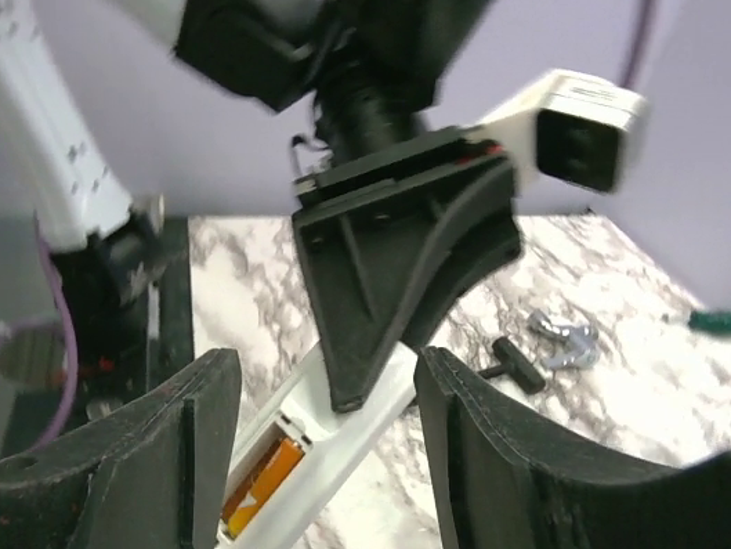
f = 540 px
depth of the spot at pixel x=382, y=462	19.2 inches
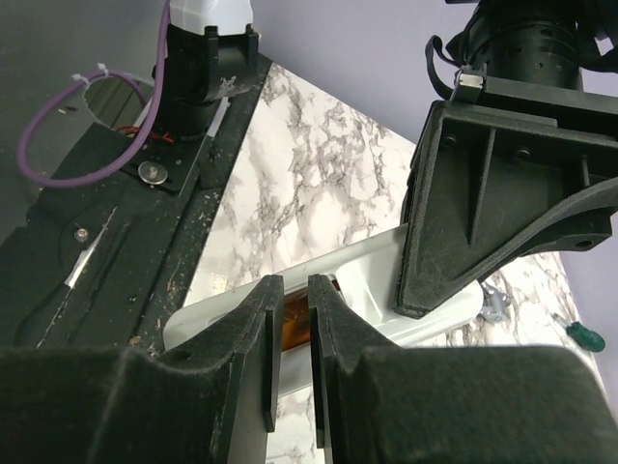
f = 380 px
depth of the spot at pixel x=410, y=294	5.5 inches
